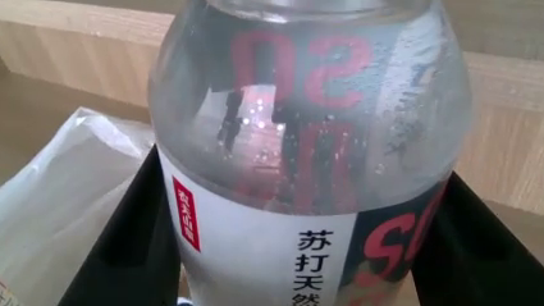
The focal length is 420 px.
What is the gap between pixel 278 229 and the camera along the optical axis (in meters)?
0.072

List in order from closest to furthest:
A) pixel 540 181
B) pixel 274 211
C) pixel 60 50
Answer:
pixel 274 211
pixel 540 181
pixel 60 50

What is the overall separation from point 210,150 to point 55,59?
0.799 metres

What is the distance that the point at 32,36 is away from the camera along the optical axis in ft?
2.436

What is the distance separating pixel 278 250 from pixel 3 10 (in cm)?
43.1

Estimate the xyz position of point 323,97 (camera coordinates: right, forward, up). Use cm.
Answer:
(0.8, 6.5, 0.9)

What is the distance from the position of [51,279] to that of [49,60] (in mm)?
497

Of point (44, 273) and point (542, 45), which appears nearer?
point (542, 45)

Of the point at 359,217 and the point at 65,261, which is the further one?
the point at 65,261

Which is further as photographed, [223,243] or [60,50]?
[60,50]

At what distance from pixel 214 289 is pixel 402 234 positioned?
0.042 metres

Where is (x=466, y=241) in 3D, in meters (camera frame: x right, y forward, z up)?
(0.040, 0.088, -0.018)

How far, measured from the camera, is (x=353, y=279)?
0.083 m

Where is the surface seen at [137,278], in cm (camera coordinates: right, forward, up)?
(-2.6, 7.8, -2.4)

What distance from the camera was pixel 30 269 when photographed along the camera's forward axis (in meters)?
0.404

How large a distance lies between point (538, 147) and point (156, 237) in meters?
0.401

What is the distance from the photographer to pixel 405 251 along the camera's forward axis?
0.085 metres

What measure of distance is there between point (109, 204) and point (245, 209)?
415mm

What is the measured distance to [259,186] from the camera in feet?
0.227

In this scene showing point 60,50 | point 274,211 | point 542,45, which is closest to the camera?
point 274,211

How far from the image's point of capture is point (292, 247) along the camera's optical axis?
0.074 m

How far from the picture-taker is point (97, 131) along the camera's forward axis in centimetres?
39.9

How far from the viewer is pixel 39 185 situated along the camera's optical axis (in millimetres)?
373
